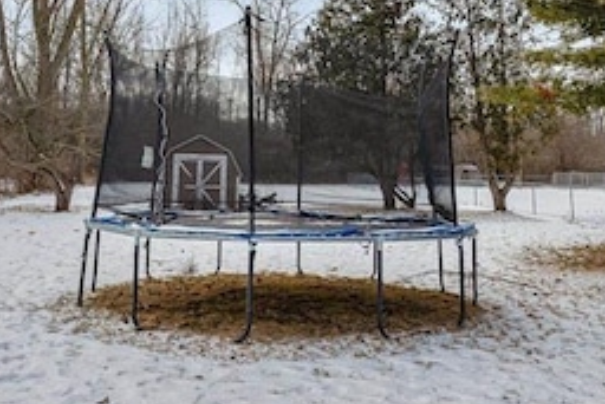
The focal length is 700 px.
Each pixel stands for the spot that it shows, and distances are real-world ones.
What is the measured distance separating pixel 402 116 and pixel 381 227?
5.31ft

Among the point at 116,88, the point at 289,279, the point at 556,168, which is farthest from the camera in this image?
the point at 556,168

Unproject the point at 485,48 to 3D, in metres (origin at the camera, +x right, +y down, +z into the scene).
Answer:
(4.91, -4.16, 18.67)

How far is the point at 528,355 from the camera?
14.9ft

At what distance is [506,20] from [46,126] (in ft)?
39.1

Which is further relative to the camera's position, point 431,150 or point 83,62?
point 83,62

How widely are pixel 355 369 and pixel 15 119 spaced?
12.8 meters

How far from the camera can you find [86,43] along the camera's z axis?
17803 millimetres

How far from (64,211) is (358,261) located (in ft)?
30.3

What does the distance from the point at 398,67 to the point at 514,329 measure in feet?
16.2

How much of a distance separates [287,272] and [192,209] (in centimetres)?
174

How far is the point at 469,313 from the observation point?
575cm

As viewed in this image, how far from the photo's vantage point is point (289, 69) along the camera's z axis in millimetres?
21791

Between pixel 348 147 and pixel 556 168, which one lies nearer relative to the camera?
pixel 348 147

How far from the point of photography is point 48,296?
20.1 feet

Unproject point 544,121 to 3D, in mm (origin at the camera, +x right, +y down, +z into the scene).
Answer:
(5923, -2002, 17186)

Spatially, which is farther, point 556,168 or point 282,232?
point 556,168

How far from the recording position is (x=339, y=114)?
21.0 ft

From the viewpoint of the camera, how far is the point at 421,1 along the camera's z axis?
1940 cm

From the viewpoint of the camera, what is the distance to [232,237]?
4612 mm

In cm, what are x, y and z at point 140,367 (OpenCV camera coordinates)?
(-94, 94, 413)

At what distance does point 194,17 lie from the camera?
94.5 feet

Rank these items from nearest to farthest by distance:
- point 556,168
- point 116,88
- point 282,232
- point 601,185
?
1. point 282,232
2. point 116,88
3. point 601,185
4. point 556,168
